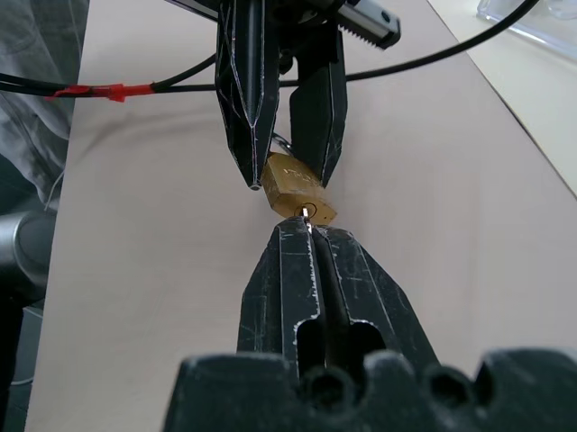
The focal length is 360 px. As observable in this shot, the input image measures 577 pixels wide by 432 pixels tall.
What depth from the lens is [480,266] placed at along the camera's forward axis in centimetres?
22.1

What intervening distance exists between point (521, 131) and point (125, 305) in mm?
331

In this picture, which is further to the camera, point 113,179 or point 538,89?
point 538,89

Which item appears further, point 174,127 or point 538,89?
point 538,89

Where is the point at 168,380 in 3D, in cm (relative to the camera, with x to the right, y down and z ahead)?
(-5.9, 8.5, 17.8)

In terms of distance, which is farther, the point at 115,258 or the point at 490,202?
the point at 490,202

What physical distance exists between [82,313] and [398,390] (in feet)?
0.649

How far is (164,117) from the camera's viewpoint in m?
0.278

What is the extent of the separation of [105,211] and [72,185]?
35mm

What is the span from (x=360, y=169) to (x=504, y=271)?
0.115m

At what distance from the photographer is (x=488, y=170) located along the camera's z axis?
270 millimetres

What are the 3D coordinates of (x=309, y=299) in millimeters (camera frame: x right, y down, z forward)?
(4, 16, 64)

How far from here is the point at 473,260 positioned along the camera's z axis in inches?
8.79

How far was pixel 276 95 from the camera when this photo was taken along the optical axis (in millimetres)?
128

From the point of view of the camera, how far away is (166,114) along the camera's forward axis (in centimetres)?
28.0

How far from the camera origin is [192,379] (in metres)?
0.048

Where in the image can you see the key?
(306, 214)

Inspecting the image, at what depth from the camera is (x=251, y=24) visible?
12.4 cm
